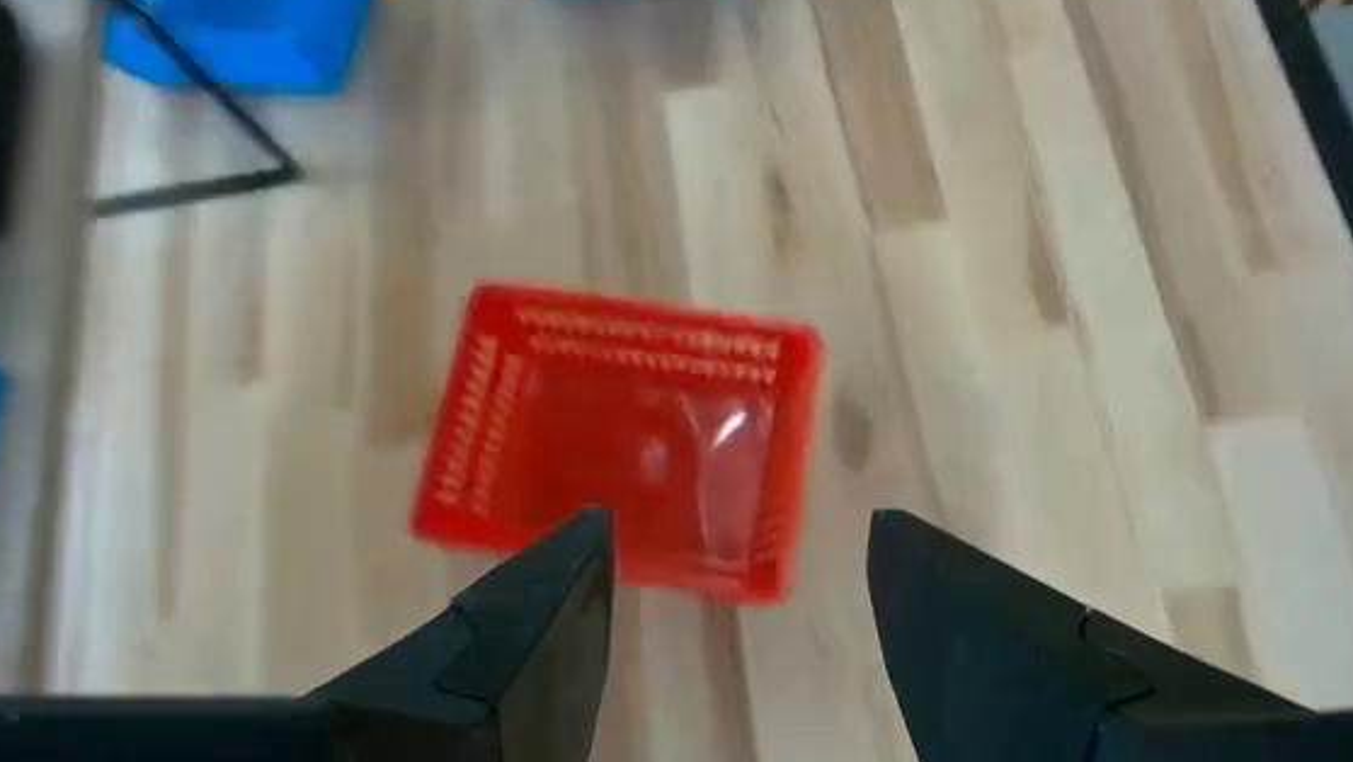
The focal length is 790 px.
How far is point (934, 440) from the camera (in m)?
0.369
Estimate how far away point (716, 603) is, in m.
0.357
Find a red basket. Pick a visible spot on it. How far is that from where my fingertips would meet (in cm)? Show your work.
Where the fingertips would meet: at (757, 547), depth ≈ 11.0 cm
Red basket: at (626, 406), depth ≈ 38.6 cm
Ahead = object depth - fingertip depth = 38.6 - 11.0 = 27.6 cm
Right of the fingertips ≈ -3.9 cm
Down from the fingertips ≈ -2.1 cm
Straight-line distance = sqrt(ahead^2 + right^2 + down^2) = sqrt(27.6^2 + (-3.9)^2 + (-2.1)^2) = 28.0 cm
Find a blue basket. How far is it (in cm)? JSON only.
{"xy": [267, 23], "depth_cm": 41.0}
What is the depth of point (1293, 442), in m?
0.354
